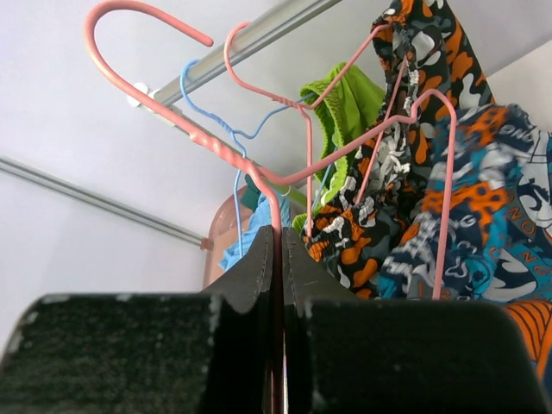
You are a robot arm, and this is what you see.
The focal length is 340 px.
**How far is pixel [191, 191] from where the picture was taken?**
89.0 centimetres

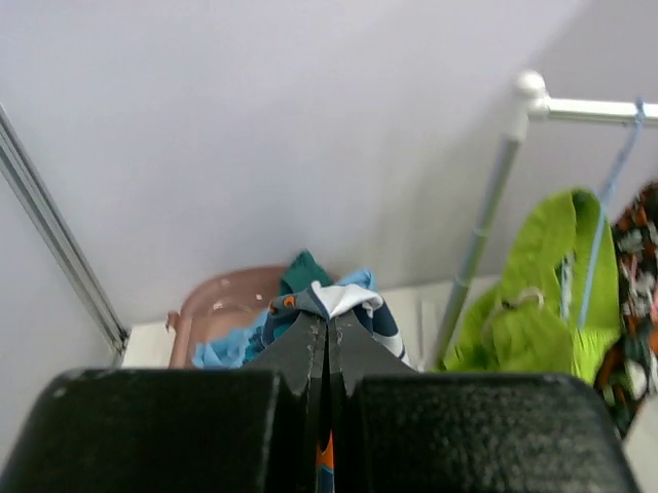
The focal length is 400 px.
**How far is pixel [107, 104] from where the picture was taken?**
56.9 centimetres

